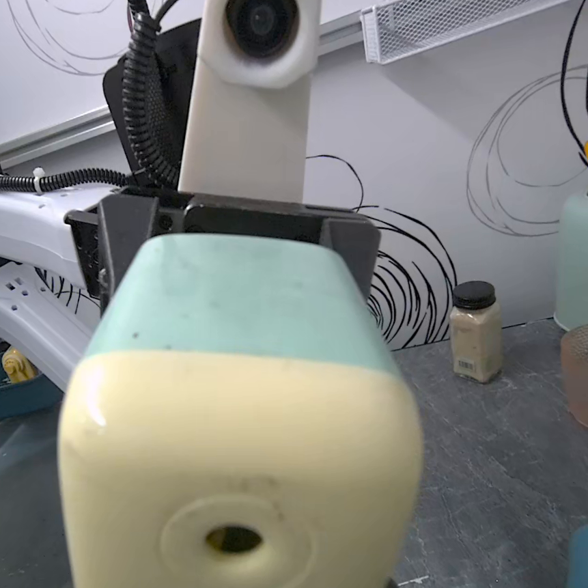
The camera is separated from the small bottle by 51.3 centimeters.
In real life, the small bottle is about 11.1 centimeters long.
